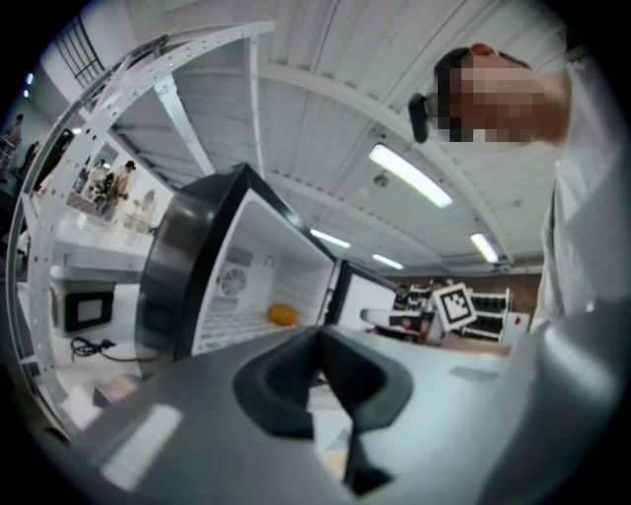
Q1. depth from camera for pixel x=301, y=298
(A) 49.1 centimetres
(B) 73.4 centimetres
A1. A

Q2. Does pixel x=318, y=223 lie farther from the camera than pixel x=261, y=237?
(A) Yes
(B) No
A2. A

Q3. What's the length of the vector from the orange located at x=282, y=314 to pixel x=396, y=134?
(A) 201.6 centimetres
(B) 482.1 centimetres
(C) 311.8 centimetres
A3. A

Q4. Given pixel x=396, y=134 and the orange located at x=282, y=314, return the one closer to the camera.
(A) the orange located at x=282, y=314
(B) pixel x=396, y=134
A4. A

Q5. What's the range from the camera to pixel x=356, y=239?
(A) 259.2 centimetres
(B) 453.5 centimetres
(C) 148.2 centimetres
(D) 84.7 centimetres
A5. B

